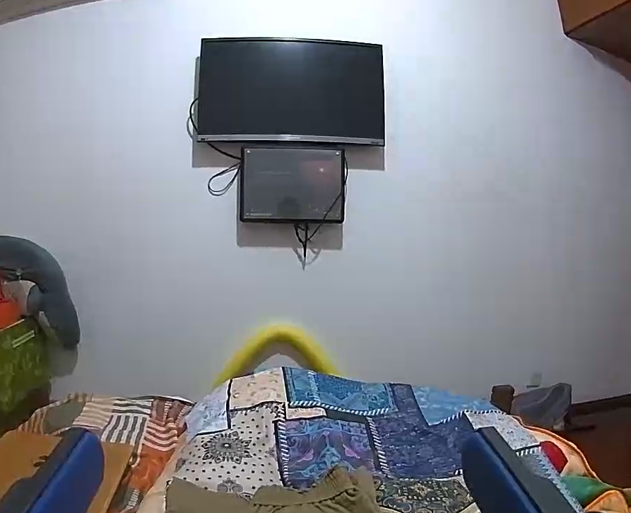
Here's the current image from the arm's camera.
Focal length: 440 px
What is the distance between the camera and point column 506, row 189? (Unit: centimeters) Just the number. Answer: 179.8
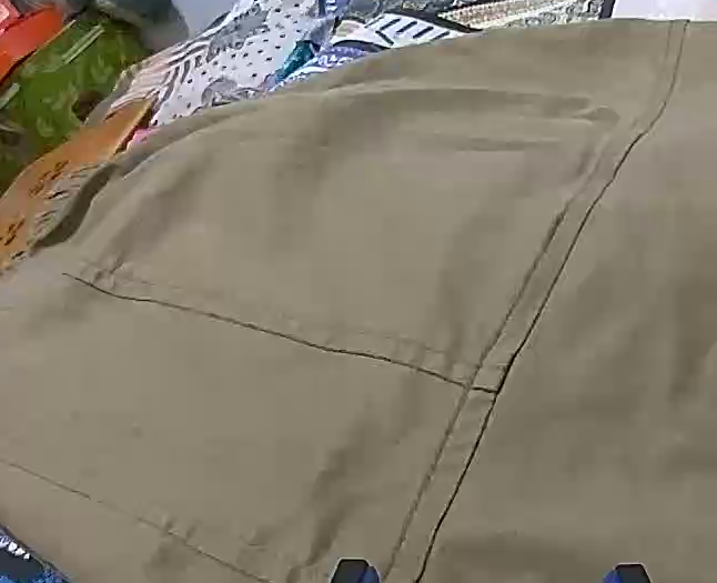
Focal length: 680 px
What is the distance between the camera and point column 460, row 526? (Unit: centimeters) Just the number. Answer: 13.2
